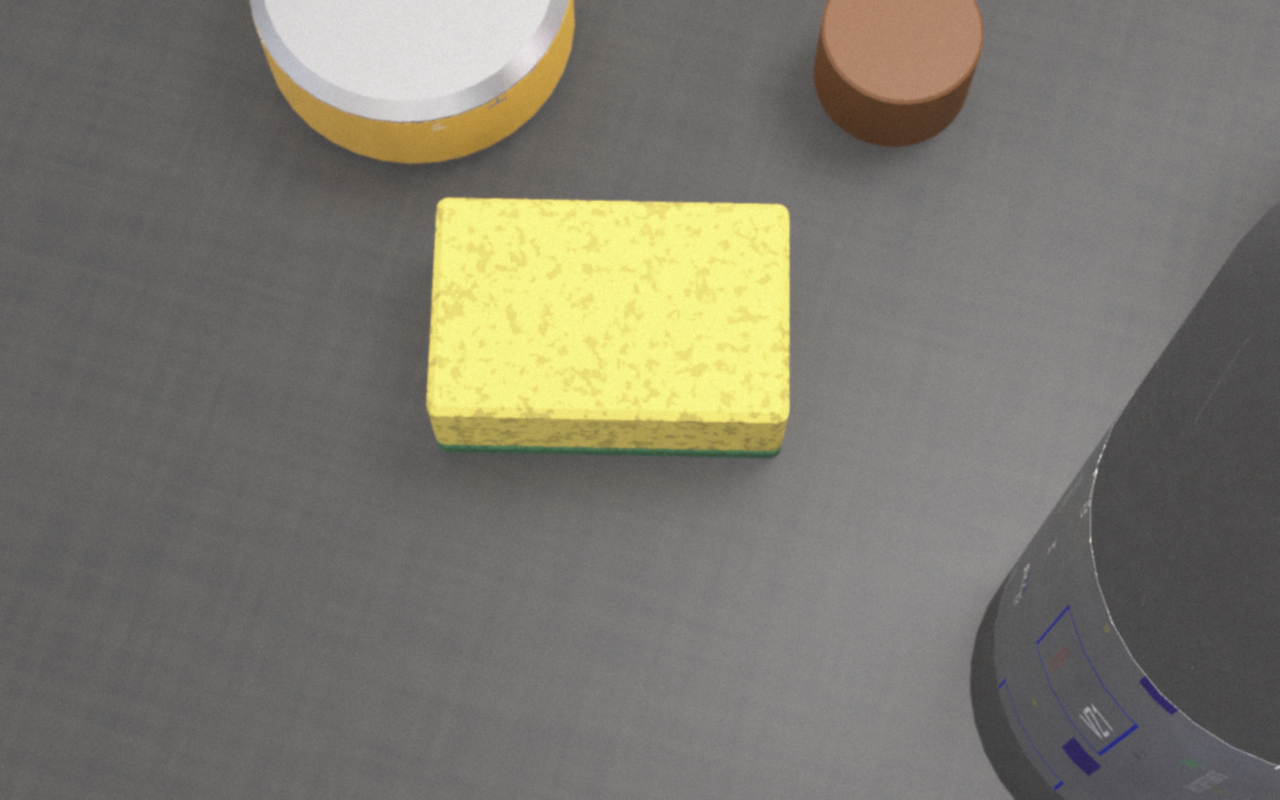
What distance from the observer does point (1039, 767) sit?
19.93 inches

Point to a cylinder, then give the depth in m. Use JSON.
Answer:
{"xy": [896, 66], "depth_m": 0.576}

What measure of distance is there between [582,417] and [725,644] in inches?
2.74

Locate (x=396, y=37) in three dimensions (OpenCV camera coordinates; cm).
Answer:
(-6.3, -9.4, 57.2)

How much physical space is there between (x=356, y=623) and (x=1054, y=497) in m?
0.182

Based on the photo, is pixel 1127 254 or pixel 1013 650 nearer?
pixel 1013 650

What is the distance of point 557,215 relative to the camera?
55.7cm

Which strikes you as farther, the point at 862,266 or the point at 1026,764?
the point at 862,266

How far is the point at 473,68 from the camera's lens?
22.40 inches

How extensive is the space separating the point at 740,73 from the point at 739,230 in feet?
0.228

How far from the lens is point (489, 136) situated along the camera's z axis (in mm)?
589

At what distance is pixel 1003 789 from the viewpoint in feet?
1.797

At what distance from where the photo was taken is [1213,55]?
609 mm

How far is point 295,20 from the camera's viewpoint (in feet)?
1.880

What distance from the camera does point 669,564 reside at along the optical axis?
56.5 cm

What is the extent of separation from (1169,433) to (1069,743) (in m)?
0.142

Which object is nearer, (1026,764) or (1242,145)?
(1026,764)

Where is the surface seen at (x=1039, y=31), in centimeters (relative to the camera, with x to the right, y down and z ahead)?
(11.0, -10.2, 61.1)
